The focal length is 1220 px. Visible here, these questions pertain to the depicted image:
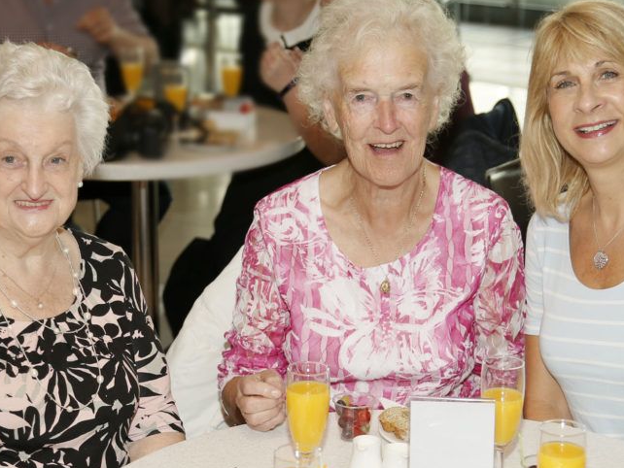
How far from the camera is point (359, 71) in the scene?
2.37 metres

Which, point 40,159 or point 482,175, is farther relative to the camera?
point 482,175

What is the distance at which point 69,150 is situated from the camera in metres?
2.17

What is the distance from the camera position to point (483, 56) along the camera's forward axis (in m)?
8.56

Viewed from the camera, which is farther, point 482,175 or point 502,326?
point 482,175

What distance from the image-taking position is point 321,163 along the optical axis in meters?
4.13

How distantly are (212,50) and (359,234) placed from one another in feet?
16.8

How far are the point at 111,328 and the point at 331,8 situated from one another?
772 millimetres

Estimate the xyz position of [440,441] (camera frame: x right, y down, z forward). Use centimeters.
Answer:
(18, 29, 169)

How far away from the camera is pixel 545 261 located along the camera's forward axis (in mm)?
2382

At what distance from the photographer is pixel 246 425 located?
6.92ft

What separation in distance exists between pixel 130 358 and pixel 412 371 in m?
0.54

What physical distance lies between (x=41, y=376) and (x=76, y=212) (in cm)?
428

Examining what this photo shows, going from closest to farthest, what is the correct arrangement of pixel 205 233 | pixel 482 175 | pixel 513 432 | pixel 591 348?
pixel 513 432
pixel 591 348
pixel 482 175
pixel 205 233

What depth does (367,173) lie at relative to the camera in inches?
93.4

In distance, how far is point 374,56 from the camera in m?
2.37

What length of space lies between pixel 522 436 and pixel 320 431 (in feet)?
1.03

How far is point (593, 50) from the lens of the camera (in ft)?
7.42

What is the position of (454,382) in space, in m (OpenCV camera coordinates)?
(0.28, 0.29, 2.39)

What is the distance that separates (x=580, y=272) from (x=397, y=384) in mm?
411

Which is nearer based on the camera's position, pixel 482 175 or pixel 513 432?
pixel 513 432

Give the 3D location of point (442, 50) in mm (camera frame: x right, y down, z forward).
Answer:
(258, -362, 2429)

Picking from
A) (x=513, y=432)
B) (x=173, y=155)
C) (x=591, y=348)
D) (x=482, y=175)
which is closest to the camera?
(x=513, y=432)
